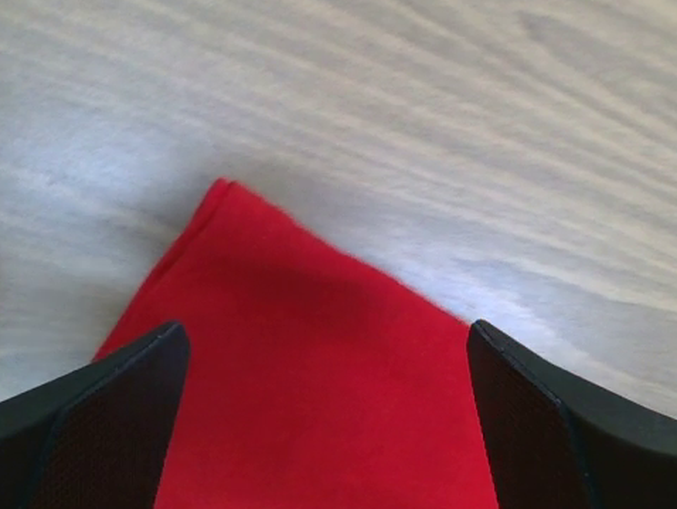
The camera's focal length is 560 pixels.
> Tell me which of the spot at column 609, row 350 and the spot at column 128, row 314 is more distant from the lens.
the spot at column 609, row 350
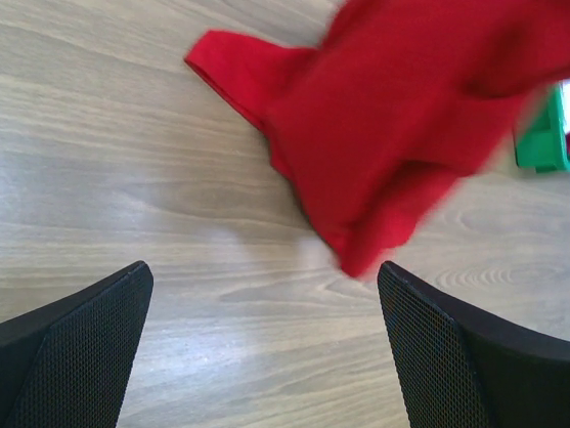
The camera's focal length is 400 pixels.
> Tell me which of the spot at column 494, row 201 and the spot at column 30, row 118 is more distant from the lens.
the spot at column 494, row 201
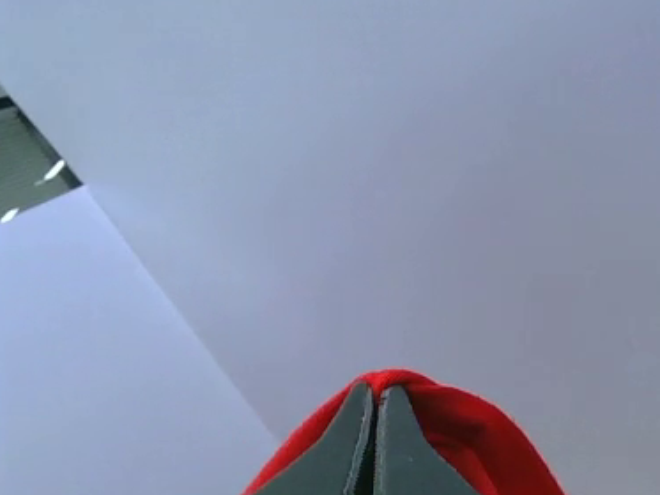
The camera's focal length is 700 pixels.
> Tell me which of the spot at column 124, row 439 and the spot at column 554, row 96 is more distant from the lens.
the spot at column 124, row 439
